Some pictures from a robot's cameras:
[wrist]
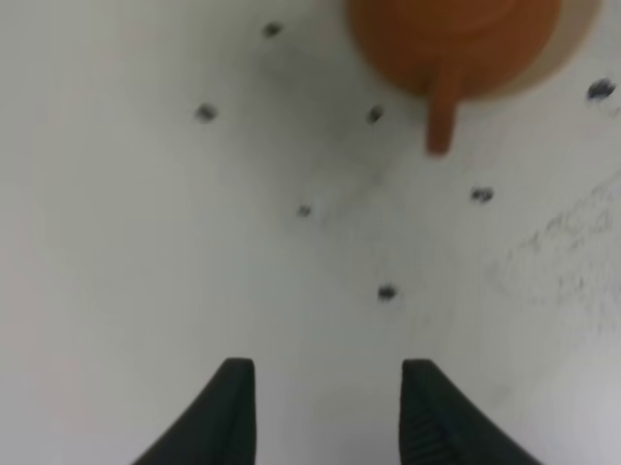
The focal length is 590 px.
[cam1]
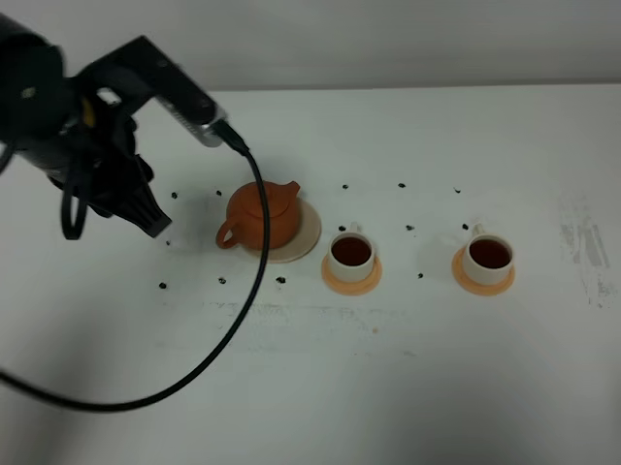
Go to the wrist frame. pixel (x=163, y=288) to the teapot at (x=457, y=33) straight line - 213 mm
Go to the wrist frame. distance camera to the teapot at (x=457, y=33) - 273 mm
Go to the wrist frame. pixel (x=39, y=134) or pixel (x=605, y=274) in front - Pixel (x=605, y=274)
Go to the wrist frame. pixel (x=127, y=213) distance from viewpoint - 352 mm
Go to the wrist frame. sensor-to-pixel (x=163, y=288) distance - 349 mm
